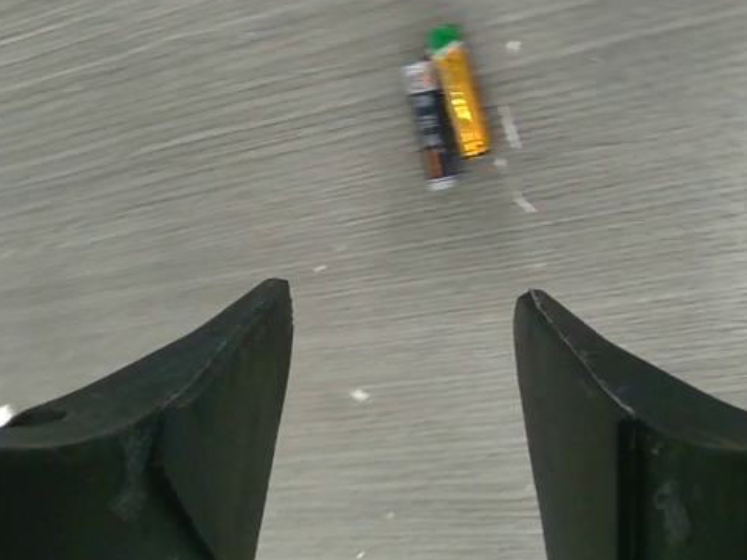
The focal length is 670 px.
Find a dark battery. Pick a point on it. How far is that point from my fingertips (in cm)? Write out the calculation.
Where the fingertips would meet: at (401, 304), depth ≈ 14.9 cm
Dark battery: at (422, 86), depth ≈ 21.5 cm
Ahead = object depth − fingertip depth = 21.5 − 14.9 = 6.6 cm
Right of the fingertips ≈ 0.6 cm
Down from the fingertips ≈ -6.3 cm
Straight-line distance = √(ahead² + right² + down²) = √(6.6² + 0.6² + (-6.3)²) = 9.1 cm
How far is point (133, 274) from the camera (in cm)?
26.3
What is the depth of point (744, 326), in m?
0.217
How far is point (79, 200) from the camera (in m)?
0.262
